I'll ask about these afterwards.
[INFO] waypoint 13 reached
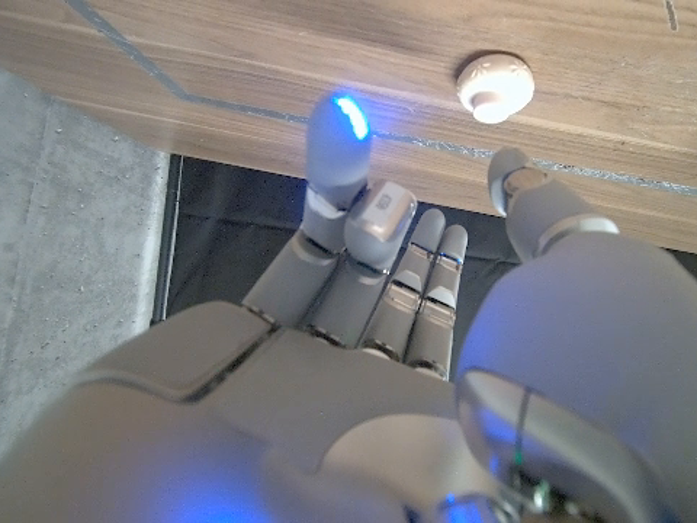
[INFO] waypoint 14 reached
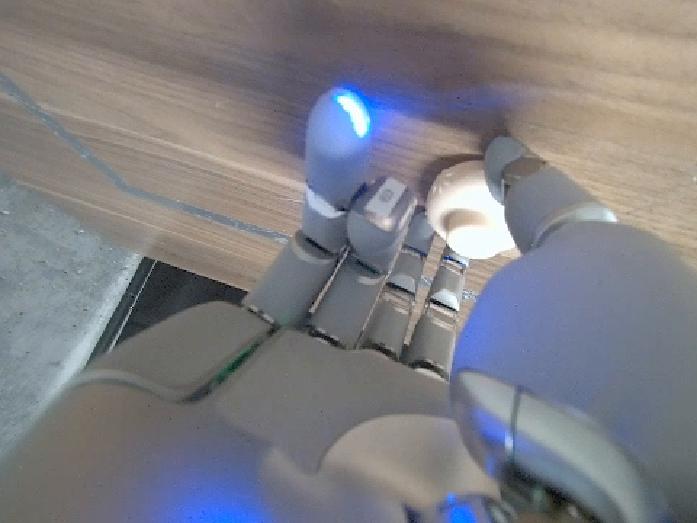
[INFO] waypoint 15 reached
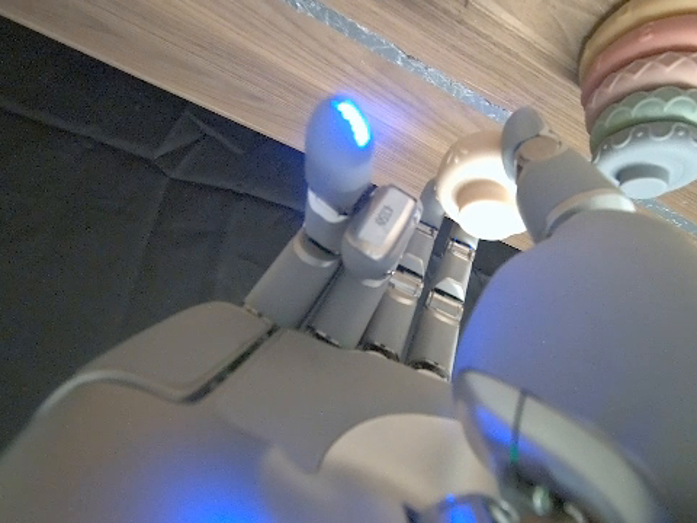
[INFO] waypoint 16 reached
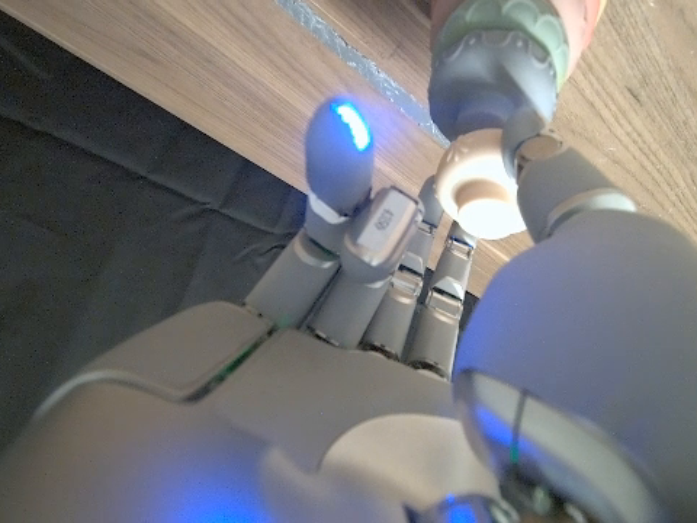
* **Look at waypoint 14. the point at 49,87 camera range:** 16.3 cm.
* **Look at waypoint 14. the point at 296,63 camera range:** 9.8 cm.
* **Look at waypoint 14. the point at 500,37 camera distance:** 6.9 cm.
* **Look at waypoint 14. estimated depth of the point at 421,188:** 11.7 cm.
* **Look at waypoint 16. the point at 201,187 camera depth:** 46.0 cm.
